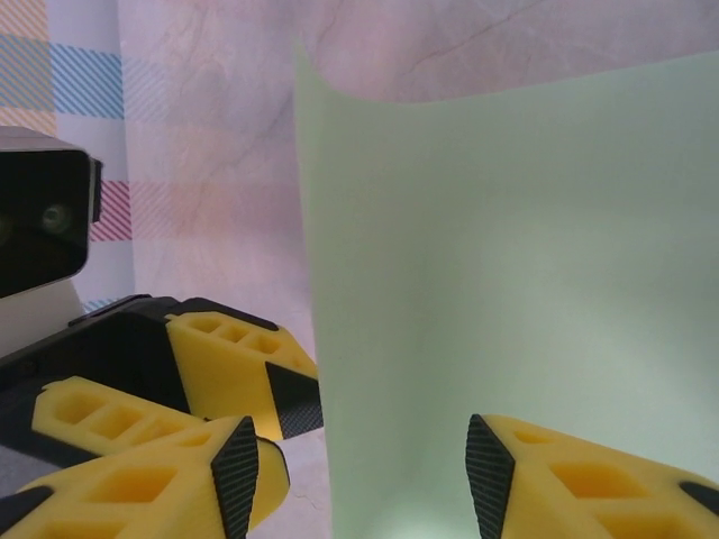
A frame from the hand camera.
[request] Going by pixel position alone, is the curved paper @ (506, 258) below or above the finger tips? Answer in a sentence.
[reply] In the shot, the curved paper @ (506, 258) is above the finger tips.
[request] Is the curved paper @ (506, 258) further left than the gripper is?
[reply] No
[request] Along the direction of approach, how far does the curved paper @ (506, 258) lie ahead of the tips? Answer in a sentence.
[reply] Only counting the approach direction, the curved paper @ (506, 258) is forward of the fingertip plane by 60mm.
